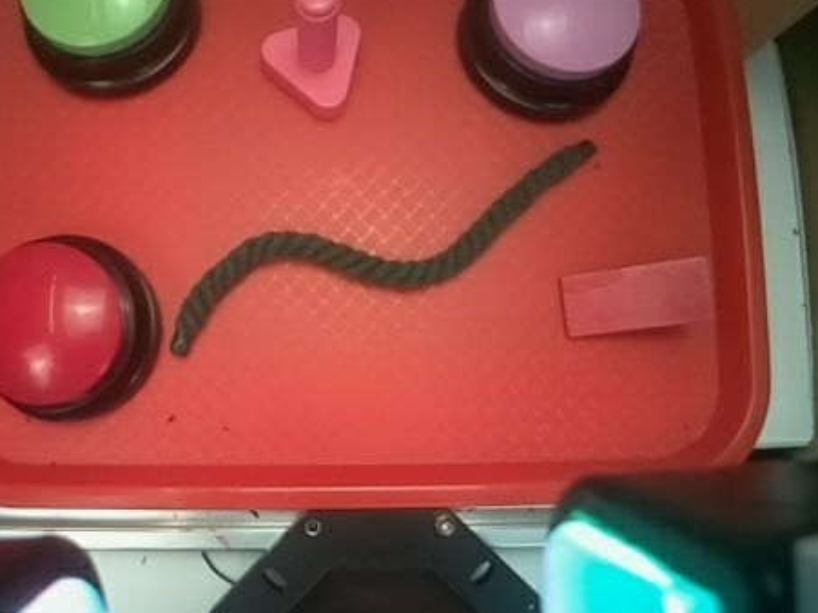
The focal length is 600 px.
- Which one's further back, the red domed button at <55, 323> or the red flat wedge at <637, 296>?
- The more distant is the red flat wedge.
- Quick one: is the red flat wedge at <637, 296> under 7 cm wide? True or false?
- true
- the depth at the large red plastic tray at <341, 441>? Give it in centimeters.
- 28.5 cm, roughly.
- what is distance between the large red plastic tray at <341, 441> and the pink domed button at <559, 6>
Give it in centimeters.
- 22.5 cm or so.
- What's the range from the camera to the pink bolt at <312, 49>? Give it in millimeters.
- That's 265 mm.
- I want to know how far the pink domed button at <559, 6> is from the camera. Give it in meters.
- About 0.264 m.
